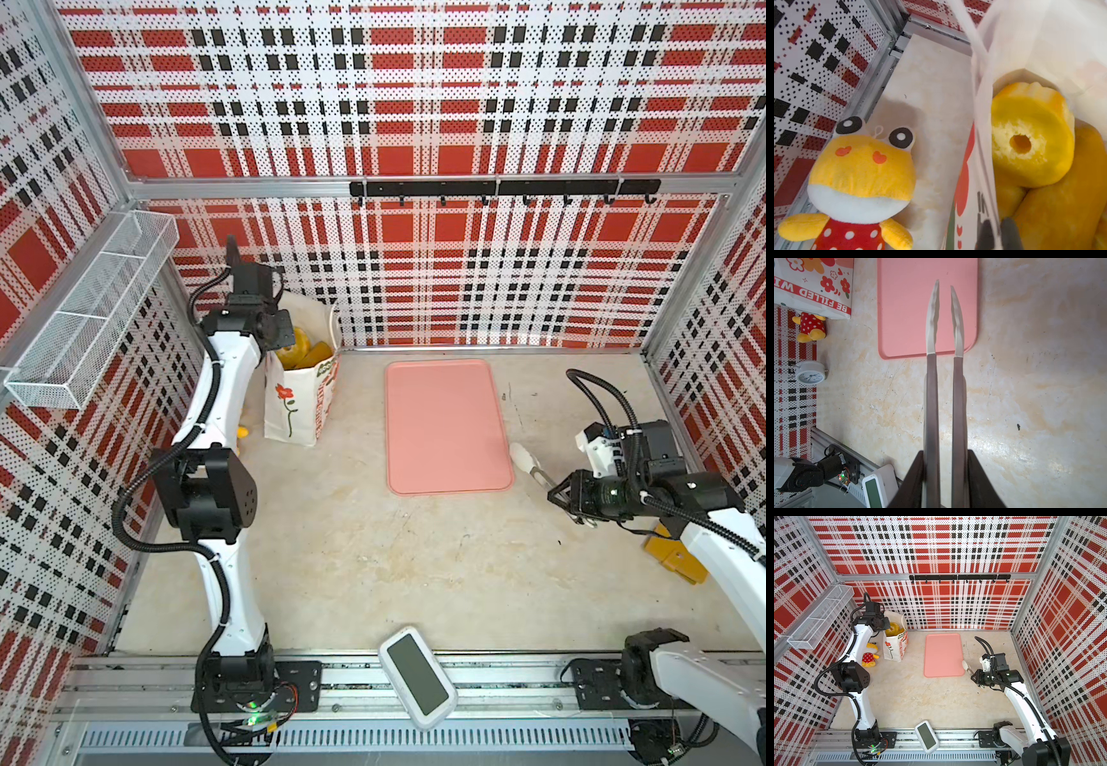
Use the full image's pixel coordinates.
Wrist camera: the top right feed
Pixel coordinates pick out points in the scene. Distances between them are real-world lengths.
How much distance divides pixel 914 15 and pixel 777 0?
202mm

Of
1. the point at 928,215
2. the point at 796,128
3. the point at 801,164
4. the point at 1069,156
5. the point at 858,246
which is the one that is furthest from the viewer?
the point at 801,164

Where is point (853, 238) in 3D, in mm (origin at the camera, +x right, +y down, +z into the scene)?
(-89, 115, 281)

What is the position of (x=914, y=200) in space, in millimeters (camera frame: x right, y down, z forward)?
(-32, 99, 337)

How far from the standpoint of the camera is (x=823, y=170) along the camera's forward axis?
0.278 meters

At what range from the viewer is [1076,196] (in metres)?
0.166

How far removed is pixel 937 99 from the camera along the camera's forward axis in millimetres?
362

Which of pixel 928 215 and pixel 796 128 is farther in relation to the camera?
pixel 796 128

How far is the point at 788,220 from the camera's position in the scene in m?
0.284

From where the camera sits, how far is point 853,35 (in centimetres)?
38.3

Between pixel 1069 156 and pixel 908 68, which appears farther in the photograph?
pixel 908 68

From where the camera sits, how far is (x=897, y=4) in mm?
405

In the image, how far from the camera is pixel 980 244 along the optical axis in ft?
0.255

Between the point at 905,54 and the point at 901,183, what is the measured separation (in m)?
0.203

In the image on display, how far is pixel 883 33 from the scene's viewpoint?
0.423m

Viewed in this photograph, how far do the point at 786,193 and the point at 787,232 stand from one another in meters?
0.128

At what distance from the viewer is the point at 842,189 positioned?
0.270 meters

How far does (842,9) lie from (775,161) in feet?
0.680

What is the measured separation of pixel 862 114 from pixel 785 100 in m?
0.106

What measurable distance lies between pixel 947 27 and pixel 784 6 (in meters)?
0.221

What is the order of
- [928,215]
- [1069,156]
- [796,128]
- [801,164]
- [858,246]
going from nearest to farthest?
[1069,156] → [858,246] → [928,215] → [796,128] → [801,164]

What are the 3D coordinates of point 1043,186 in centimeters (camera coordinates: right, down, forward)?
(9.1, 5.1, 17.9)

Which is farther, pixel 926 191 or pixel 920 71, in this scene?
pixel 920 71
